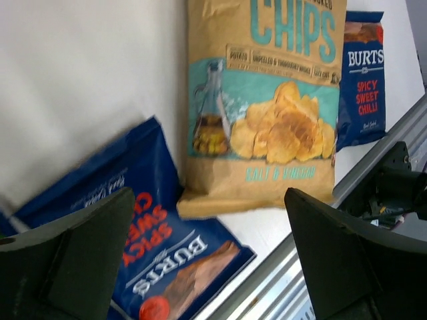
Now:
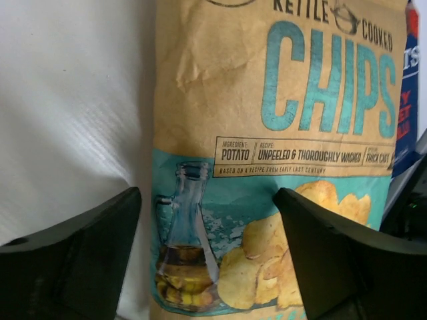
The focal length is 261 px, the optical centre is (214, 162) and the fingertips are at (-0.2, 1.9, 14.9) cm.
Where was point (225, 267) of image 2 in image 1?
[235, 129]
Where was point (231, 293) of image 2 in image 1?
[238, 146]
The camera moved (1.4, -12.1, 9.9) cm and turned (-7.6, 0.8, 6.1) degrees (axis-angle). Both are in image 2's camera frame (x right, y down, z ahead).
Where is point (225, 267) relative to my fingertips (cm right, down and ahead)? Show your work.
In image 1: (235, 129)
Lens distortion: small
Without the rotation = (235, 129) rotated by (7.6, -0.8, -6.1) degrees = (226, 91)
Parallax in y = 91 − 267 = -176 px
Pixels from centre = 91 − 162 = -71 px
Depth = (focal length × move down − pixels from centre × move ahead) ÷ parallax = (261 × (-12.1) − (-71) × 9.9) ÷ (-176) = (-3158.1 − (-702.9)) ÷ (-176) = -2455.2 ÷ (-176) = 13.9 cm
Right of the camera = (x − centre x) × depth ÷ focal length = (225 − 214) × 13.9 ÷ 261 = 0.6 cm
Down from the camera = (y − centre y) × depth ÷ focal length = (267 − 162) × 13.9 ÷ 261 = 5.6 cm
From the fingertips = (right, down, depth) − fingertips = (0.6, 5.6, 13.9) − (-0.2, 1.9, 14.9) = (0.8, 3.7, -1.0) cm
Between the fingers? maybe
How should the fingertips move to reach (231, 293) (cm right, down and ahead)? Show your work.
In image 1: (238, 146)
Lens distortion: small
Without the rotation = (238, 146) rotated by (7.6, -0.8, -6.1) degrees = (231, 109)
Parallax in y = 109 − 293 = -184 px
Pixels from centre = 109 − 162 = -53 px
Depth = (focal length × move down − pixels from centre × move ahead) ÷ parallax = (261 × (-12.1) − (-53) × 9.9) ÷ (-184) = (-3158.1 − (-524.7)) ÷ (-184) = -2633.4 ÷ (-184) = 14.3 cm
Right of the camera = (x − centre x) × depth ÷ focal length = (231 − 214) × 14.3 ÷ 261 = 0.9 cm
Down from the camera = (y − centre y) × depth ÷ focal length = (293 − 162) × 14.3 ÷ 261 = 7.2 cm
From the fingertips = (right, down, depth) − fingertips = (0.9, 7.2, 14.3) − (-0.2, 1.9, 14.9) = (1.1, 5.3, -0.6) cm
Between the fingers? no
